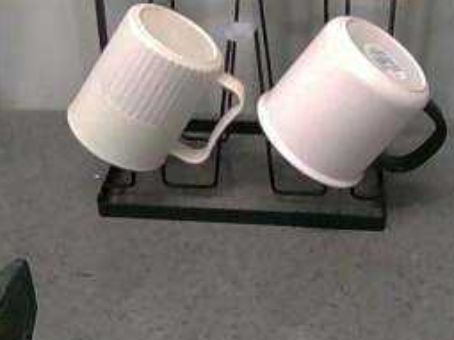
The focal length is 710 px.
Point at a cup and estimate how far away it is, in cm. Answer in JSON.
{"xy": [155, 70], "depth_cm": 47.0}
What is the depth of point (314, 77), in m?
0.47
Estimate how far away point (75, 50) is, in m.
0.66
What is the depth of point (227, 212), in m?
0.55
